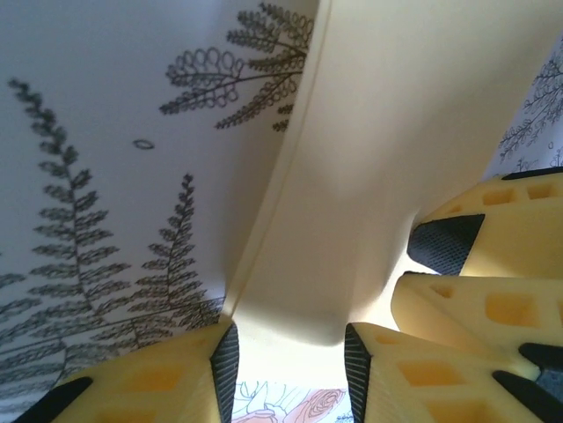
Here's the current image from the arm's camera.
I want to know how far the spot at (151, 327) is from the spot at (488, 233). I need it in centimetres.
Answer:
10.0 cm
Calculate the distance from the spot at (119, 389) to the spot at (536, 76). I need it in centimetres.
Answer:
14.6 cm
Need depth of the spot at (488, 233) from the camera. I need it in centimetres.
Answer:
10.6 cm
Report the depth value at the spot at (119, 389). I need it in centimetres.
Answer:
6.1 cm
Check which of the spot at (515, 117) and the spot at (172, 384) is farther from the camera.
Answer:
The spot at (515, 117)
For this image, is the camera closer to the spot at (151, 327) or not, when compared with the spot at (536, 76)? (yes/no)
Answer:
Yes
